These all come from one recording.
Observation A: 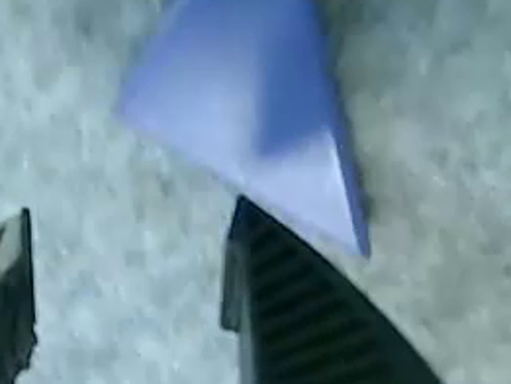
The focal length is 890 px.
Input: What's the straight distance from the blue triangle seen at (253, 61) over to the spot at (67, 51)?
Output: 0.037 metres
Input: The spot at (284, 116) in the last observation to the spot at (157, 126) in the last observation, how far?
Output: 0.023 metres
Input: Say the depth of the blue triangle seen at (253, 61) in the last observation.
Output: 0.147 metres
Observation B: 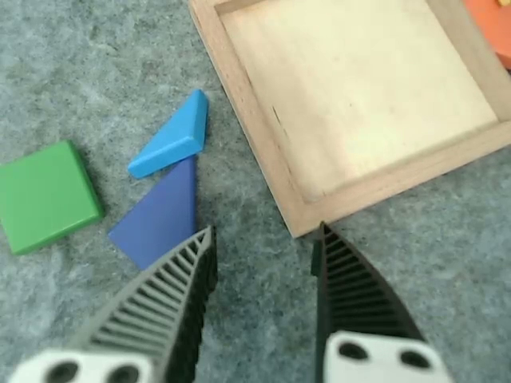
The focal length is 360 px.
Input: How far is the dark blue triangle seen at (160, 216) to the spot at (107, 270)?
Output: 0.031 metres
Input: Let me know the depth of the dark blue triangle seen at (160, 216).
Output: 0.149 metres
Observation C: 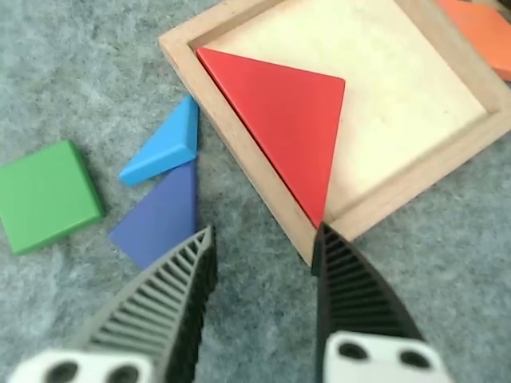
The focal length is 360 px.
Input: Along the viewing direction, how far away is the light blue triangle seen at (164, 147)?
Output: 0.147 metres
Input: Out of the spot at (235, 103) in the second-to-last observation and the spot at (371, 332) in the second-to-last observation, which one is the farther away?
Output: the spot at (235, 103) in the second-to-last observation
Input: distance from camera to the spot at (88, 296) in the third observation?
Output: 0.148 metres
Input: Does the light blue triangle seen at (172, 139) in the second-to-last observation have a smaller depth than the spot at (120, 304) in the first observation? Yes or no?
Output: yes
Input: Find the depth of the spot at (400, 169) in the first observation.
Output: 0.156 metres
